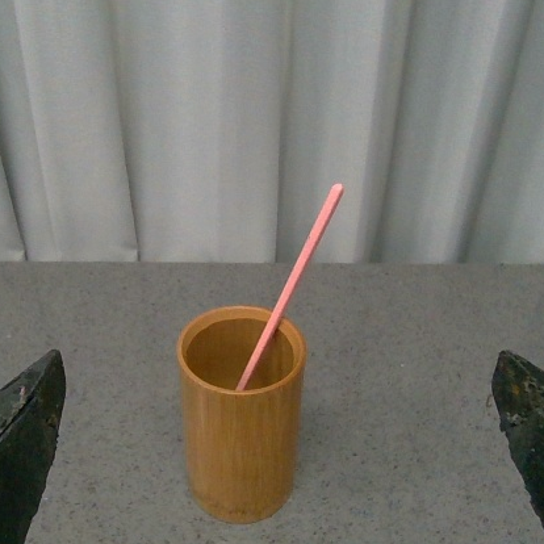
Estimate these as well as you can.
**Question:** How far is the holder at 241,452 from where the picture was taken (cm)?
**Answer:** 31.8 centimetres.

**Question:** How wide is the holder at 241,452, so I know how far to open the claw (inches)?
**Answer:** 2.8 inches.

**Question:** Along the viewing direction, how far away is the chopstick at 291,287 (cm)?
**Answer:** 33.8 centimetres.

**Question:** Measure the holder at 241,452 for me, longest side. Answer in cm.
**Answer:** 14.6 centimetres.

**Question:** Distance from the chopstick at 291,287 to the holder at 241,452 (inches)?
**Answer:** 4.2 inches.

